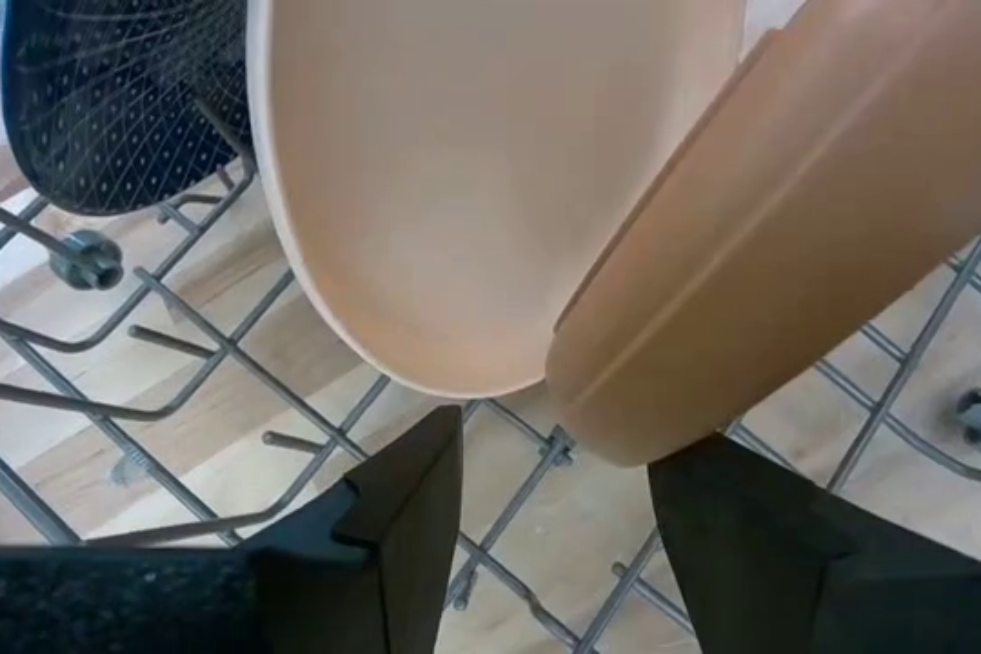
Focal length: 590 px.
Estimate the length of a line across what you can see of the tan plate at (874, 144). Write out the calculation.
Physical span ≈ 2.7 cm
Opposite edges: (723, 98), (884, 307)
Span in pixels = √((884 - 723)² + (307 - 98)²) = 264 px
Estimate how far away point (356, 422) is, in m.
0.26
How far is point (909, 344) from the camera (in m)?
0.24
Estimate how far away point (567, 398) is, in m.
0.08
